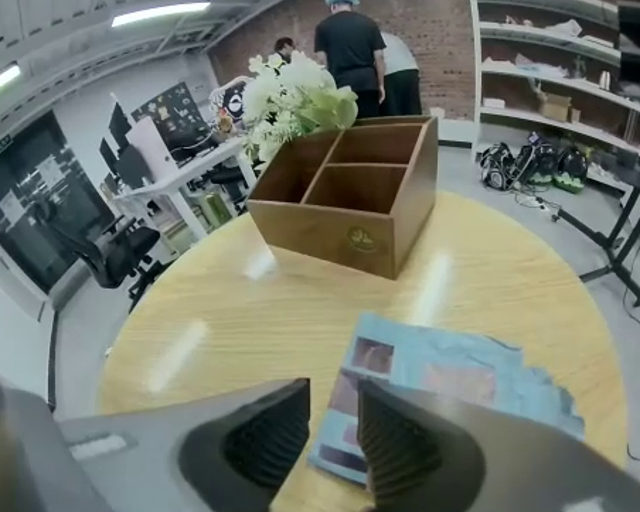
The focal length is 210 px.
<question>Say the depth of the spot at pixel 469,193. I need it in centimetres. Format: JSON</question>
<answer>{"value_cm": 156.3}</answer>
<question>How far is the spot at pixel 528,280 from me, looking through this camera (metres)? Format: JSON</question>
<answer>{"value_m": 0.148}</answer>
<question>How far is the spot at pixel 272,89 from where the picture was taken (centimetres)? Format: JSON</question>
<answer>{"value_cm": 25.2}</answer>
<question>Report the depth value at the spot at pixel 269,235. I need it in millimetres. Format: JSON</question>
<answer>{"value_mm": 281}</answer>
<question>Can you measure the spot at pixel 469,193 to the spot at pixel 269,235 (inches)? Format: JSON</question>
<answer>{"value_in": 75.5}</answer>
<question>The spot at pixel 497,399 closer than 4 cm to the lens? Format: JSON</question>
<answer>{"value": false}</answer>
